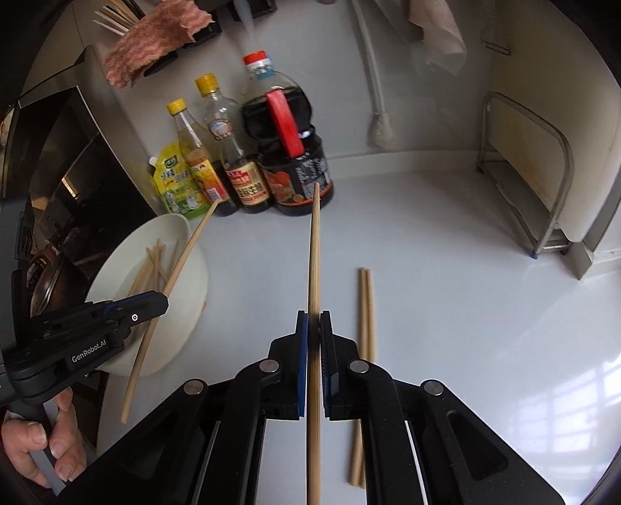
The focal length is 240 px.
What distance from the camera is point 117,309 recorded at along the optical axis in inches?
4.80

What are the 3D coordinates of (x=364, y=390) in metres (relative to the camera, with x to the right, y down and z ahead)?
(0.017, 0.040, 0.068)

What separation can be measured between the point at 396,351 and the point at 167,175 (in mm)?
528

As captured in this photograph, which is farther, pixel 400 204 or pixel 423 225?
pixel 400 204

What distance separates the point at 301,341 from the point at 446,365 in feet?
0.581

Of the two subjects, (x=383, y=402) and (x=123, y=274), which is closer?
(x=383, y=402)

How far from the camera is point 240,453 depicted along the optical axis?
4.1cm

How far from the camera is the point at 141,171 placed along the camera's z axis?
0.391m

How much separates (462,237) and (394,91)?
246 mm

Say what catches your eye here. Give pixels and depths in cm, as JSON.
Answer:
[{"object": "bowl", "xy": [191, 310], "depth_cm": 27.3}]

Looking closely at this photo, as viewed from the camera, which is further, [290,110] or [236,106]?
[236,106]

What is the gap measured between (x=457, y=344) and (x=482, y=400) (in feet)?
0.219

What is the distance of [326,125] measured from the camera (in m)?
0.356

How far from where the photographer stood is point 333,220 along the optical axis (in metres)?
0.353

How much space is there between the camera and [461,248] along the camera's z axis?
26.3cm

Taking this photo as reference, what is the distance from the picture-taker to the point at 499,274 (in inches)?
8.88

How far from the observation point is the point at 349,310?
0.257 meters

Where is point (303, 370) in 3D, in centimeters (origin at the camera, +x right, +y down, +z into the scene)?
(-0.3, 3.8, 8.1)
